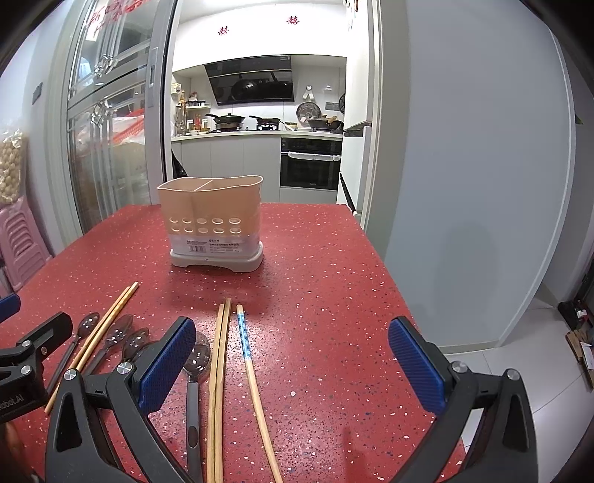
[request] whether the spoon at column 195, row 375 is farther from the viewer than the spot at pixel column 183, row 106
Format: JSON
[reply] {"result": false}
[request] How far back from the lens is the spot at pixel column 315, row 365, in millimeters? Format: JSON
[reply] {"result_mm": 205}
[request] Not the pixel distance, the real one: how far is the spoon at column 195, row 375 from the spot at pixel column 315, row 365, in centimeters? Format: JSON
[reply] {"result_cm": 11.6}
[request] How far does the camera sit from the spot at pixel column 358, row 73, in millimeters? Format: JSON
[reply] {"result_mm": 655}
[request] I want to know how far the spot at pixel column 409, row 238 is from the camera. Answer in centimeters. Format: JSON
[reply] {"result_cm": 54.0}
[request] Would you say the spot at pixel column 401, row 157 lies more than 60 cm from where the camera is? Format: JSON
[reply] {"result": false}
